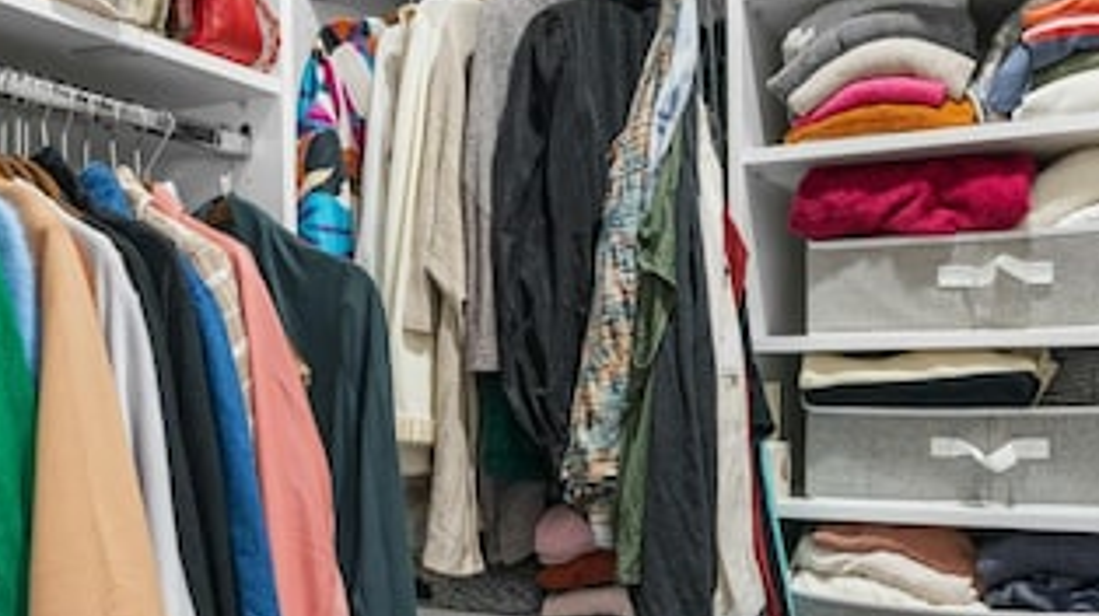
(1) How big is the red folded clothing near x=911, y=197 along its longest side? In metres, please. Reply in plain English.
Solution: 0.30 meters or so.
